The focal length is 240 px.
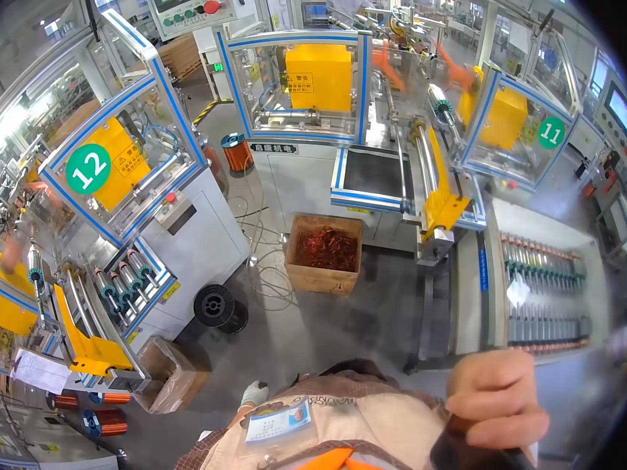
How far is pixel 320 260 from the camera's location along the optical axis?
4.214 feet

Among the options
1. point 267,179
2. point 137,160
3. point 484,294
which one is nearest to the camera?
point 137,160

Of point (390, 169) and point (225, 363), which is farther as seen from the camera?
point (225, 363)

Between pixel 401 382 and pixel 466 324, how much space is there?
26.54 inches

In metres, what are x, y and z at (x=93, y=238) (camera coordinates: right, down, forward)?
(-1.062, 0.010, 0.808)

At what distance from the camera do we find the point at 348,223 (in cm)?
130.3

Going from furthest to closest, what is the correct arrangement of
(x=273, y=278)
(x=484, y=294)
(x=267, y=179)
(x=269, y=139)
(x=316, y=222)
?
1. (x=273, y=278)
2. (x=316, y=222)
3. (x=267, y=179)
4. (x=269, y=139)
5. (x=484, y=294)

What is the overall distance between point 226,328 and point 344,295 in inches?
29.37

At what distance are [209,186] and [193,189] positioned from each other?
95 mm

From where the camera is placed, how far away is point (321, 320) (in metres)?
1.333

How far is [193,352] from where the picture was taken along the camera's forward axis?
124.4cm

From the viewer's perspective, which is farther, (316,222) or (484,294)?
(316,222)

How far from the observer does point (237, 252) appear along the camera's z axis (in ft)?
4.506

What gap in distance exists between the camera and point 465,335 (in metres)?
0.736

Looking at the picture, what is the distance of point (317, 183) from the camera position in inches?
42.81

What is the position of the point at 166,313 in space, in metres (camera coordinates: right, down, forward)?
(-0.734, 0.397, 1.008)

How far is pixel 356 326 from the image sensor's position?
1336mm

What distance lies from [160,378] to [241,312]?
0.689 metres

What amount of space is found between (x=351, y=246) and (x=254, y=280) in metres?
0.658

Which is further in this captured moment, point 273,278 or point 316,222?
point 273,278

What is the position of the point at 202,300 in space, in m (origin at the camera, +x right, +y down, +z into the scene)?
(-0.584, 0.349, 1.148)

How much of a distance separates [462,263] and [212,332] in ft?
4.706

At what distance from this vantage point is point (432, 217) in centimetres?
53.8
